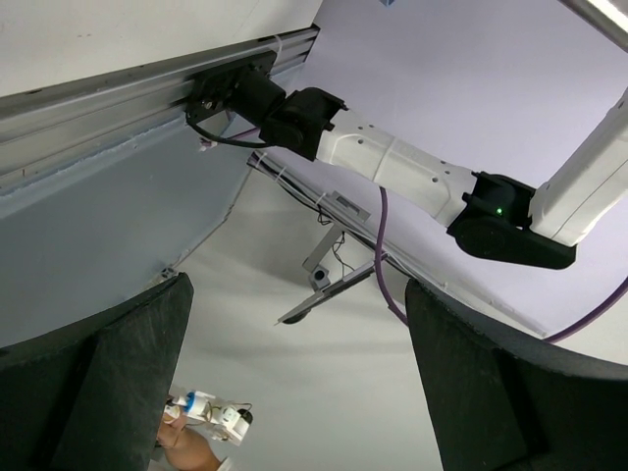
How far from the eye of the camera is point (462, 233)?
44.8cm

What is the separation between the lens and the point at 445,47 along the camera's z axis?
663 mm

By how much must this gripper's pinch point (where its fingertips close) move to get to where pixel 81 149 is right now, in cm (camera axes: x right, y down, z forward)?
(-19.3, -9.4, 17.9)

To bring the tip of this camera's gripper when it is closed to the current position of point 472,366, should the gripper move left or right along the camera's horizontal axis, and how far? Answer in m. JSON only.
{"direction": "right", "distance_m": 0.043}

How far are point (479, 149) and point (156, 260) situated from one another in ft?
2.182

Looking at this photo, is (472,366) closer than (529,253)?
Yes

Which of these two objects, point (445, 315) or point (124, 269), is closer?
point (445, 315)

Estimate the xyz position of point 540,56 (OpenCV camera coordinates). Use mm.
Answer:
(374, -299, 624)

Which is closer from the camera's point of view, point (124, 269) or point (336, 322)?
point (124, 269)

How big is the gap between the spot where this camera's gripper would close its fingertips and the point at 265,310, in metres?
1.250

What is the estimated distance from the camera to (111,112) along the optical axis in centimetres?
33.1

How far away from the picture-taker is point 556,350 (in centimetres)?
8.0

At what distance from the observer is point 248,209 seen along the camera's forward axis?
3.671ft

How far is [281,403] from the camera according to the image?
1693 mm

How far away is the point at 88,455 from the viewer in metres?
0.083

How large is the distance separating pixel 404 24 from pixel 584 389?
73.9cm

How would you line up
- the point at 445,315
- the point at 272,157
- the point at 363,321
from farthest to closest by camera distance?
1. the point at 363,321
2. the point at 272,157
3. the point at 445,315

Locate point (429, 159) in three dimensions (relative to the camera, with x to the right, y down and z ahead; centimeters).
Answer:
(13.4, -9.0, 44.0)

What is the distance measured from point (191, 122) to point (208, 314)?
3.760 feet

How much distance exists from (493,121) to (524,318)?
53.6cm

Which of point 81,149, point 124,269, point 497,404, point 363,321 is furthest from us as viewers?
point 363,321

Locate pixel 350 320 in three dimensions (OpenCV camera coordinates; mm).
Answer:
(123, 265, 1238)

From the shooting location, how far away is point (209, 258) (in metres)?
1.298

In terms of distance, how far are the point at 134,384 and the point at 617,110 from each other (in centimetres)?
42.1

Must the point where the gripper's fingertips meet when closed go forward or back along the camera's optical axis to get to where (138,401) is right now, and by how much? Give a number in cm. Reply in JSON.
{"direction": "back", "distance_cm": 4.4}

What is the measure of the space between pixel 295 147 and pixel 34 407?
0.434m

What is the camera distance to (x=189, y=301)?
150 millimetres
